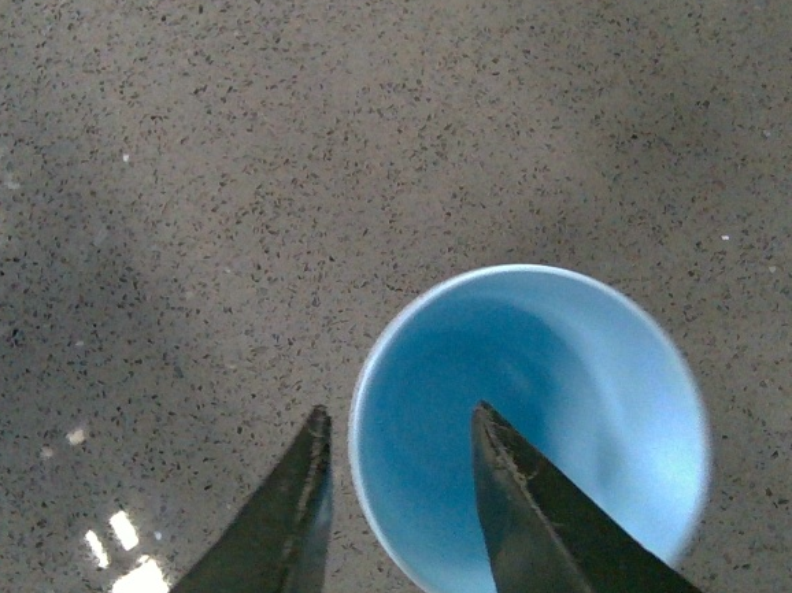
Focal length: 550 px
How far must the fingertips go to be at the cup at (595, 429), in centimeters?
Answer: 8.6
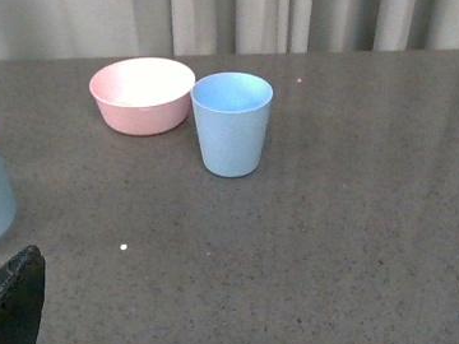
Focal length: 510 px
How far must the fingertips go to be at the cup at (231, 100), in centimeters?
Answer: 41.6
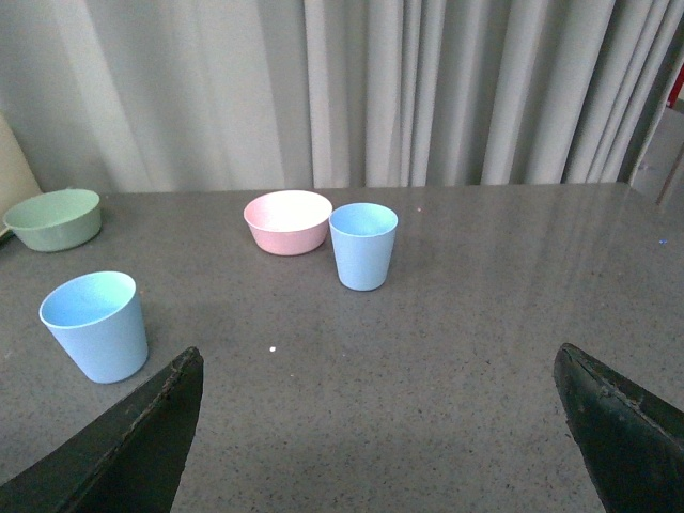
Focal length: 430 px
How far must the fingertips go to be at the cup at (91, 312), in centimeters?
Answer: 38.0
